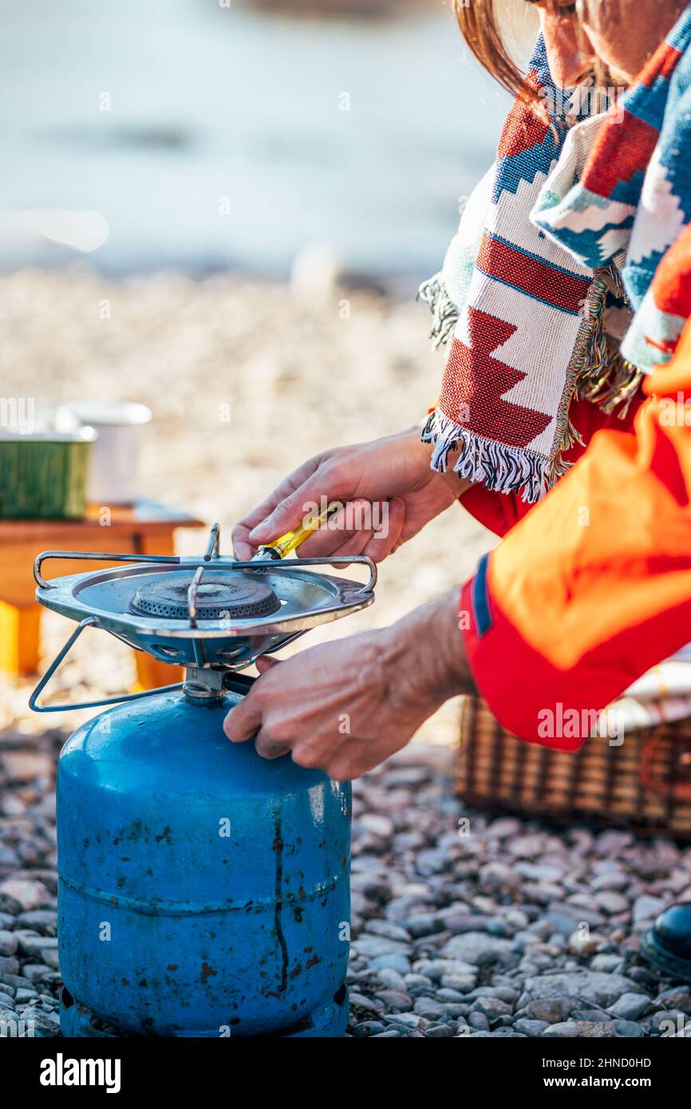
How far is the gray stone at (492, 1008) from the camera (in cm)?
225.0
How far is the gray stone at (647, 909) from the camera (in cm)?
268.4
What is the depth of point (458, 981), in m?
2.38
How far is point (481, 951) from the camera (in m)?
2.49
